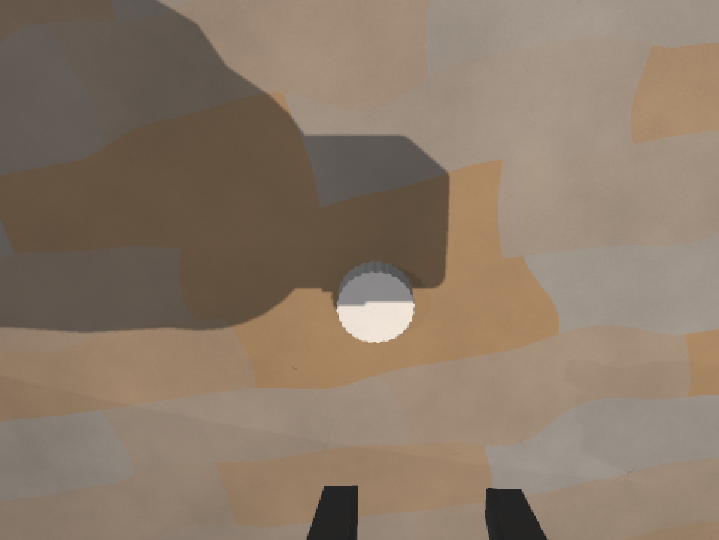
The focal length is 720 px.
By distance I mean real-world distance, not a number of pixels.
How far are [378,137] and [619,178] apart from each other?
0.099 metres

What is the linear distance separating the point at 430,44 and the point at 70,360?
0.210 meters

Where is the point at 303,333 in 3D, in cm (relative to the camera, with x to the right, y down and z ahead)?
(-2.5, 2.8, 32.0)

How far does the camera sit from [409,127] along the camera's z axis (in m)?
0.285

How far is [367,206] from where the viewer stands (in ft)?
0.977

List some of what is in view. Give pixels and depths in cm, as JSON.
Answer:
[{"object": "cap", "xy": [375, 302], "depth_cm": 30.0}]

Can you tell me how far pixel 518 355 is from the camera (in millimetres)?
322

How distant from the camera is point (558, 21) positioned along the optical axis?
270mm

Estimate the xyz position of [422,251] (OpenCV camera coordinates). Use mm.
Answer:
(27, -8, 304)

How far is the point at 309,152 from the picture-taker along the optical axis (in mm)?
290

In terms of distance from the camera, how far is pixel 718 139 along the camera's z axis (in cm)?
28.4

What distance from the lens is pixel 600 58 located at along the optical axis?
0.900 ft

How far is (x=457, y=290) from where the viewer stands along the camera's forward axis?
1.019ft

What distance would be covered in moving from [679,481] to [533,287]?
129 mm
